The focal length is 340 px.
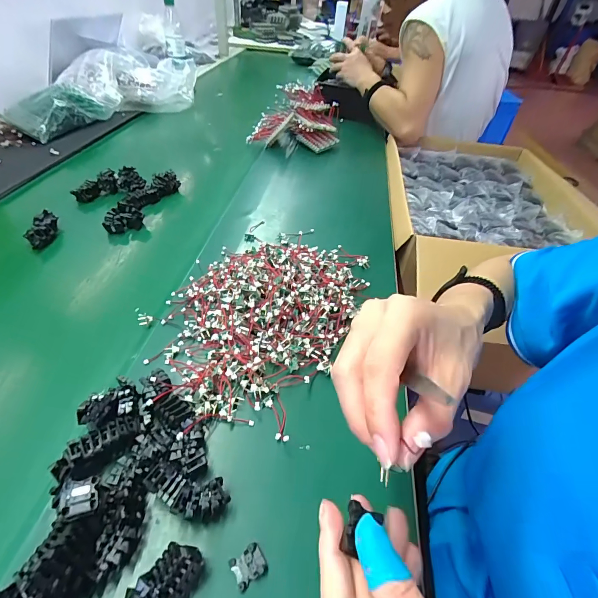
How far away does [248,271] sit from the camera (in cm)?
43.3

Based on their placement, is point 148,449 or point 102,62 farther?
point 102,62

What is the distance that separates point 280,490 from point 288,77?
171.3 cm

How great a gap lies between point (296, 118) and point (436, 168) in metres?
0.374

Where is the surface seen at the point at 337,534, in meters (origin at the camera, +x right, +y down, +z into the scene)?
(0.019, 0.118, 0.173)

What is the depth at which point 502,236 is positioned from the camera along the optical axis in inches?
26.03

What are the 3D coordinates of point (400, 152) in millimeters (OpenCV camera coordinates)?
(269, -386, 908)

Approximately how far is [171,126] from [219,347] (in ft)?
2.796

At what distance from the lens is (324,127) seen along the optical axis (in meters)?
0.833

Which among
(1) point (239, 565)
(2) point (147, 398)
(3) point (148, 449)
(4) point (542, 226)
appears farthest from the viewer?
(4) point (542, 226)

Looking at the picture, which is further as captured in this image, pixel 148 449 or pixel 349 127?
pixel 349 127

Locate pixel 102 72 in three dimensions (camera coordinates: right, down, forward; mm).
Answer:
(-540, -622, 942)

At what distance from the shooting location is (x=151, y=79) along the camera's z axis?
0.978 m

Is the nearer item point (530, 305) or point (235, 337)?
point (530, 305)

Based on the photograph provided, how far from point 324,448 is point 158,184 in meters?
0.544

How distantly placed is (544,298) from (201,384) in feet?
1.076

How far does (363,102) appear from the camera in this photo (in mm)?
947

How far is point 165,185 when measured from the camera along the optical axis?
639mm

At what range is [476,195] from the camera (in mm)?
790

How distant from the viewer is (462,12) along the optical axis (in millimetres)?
827

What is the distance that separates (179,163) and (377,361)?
1034mm

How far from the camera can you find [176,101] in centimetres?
98.7

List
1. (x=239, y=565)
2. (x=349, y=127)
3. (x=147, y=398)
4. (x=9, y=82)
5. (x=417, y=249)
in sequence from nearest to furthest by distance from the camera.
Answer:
(x=239, y=565), (x=147, y=398), (x=417, y=249), (x=349, y=127), (x=9, y=82)
